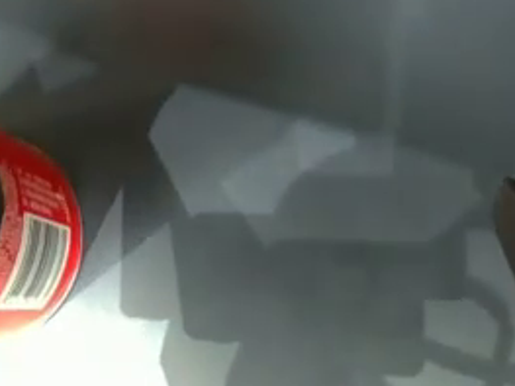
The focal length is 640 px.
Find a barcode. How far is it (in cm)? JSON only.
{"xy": [46, 236], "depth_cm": 17.7}
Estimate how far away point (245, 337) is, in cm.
19.8
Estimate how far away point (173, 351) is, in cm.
20.0
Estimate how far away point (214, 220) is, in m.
0.20
